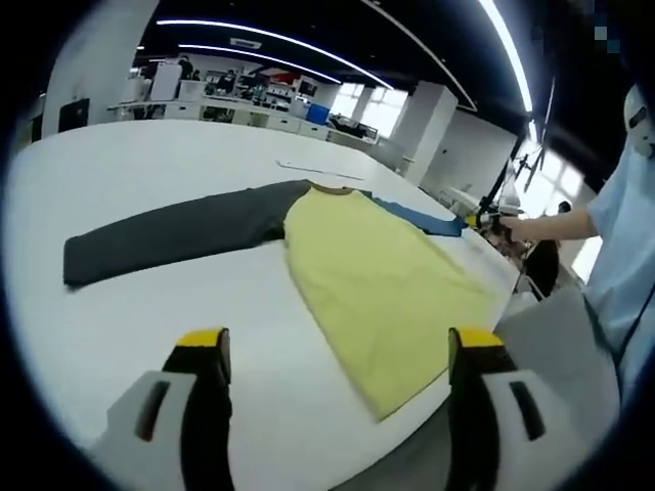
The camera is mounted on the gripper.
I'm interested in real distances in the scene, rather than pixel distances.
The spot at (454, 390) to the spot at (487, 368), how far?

They're about 2 centimeters apart.

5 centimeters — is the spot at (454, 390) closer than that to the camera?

No

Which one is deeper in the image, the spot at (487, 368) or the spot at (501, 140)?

The spot at (501, 140) is further away.

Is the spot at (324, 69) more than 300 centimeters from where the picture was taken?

Yes

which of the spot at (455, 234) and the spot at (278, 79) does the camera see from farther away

Probably the spot at (278, 79).

